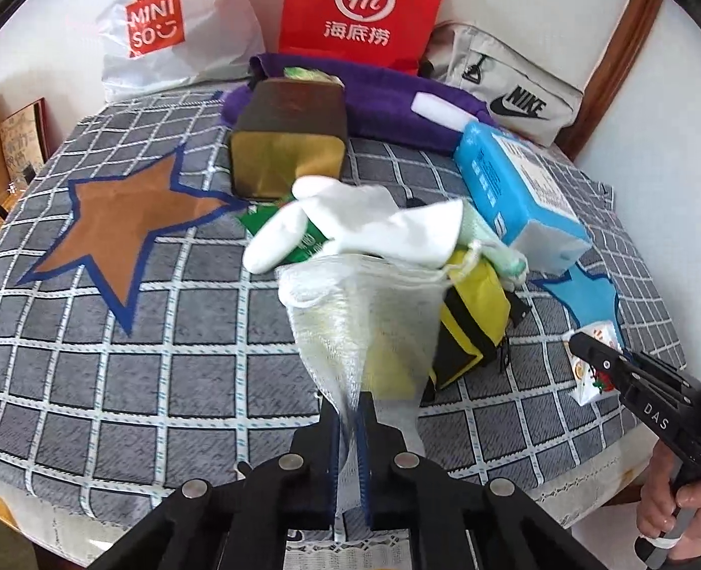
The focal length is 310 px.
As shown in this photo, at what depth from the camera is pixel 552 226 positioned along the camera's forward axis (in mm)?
203

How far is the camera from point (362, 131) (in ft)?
0.972

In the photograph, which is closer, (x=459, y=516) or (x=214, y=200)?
(x=459, y=516)

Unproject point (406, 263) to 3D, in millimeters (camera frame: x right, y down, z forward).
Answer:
(28, -11, 154)

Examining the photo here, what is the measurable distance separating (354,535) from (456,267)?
14.3 centimetres

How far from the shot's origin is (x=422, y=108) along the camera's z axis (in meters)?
0.360

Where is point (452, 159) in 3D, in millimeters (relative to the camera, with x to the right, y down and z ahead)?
(117, -148, 326)

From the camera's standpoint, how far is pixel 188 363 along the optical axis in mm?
143

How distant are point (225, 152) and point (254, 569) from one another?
11.30 inches

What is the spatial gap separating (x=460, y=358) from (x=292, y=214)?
0.394ft

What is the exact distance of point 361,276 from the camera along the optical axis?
0.398ft

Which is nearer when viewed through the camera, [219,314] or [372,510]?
[372,510]

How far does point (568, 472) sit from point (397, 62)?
0.559 metres

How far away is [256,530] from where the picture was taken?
4.7cm

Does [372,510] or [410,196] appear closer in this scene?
[372,510]

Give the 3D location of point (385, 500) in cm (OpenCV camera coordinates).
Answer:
(0.9, 5.2, 6.2)

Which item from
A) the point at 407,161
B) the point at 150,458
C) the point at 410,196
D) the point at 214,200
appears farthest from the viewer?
the point at 407,161

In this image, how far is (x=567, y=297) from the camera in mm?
237

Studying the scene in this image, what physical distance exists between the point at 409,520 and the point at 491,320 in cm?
13.5

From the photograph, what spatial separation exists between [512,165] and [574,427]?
224 mm

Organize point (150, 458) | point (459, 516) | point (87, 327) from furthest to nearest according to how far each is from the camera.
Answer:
point (87, 327) > point (150, 458) > point (459, 516)

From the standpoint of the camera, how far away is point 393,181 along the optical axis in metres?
0.274

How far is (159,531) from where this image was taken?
0.140 ft
